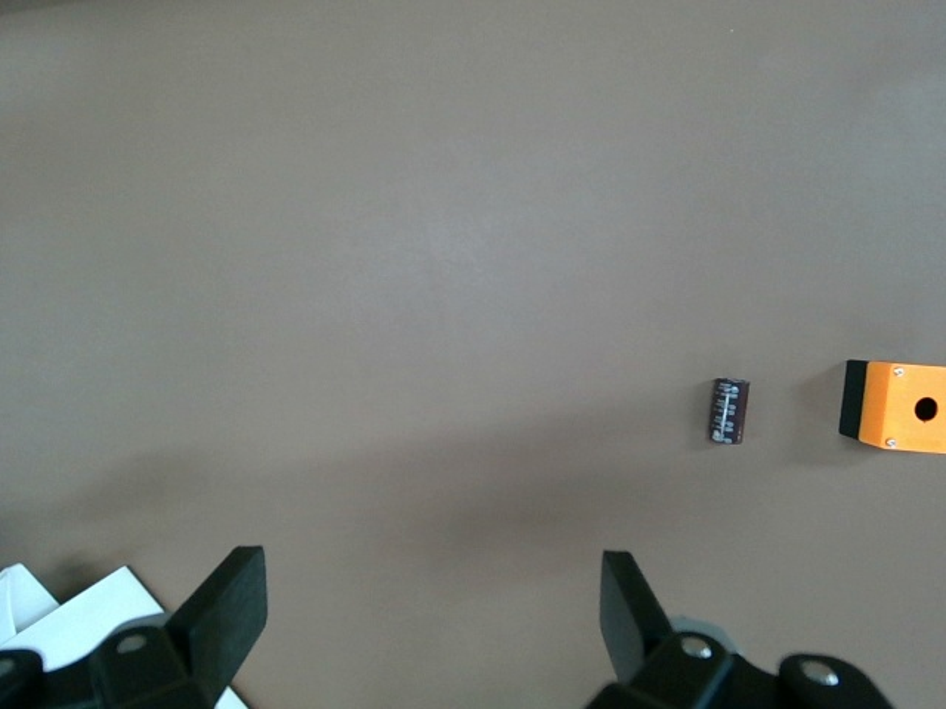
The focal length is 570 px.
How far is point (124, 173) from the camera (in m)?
0.565
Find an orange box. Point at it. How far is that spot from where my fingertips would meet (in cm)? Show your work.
Where the fingertips would meet: pixel (439, 564), depth ≈ 16.4 cm
Orange box: pixel (895, 399), depth ≈ 50.3 cm
Ahead = object depth - fingertip depth = 50.3 - 16.4 = 33.9 cm
Right of the fingertips ≈ 38.2 cm
Down from the fingertips ≈ -2.2 cm
Distance = √(ahead² + right² + down²) = √(33.9² + 38.2² + (-2.2)²) = 51.1 cm
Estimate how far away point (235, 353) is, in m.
0.575
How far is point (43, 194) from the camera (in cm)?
56.9
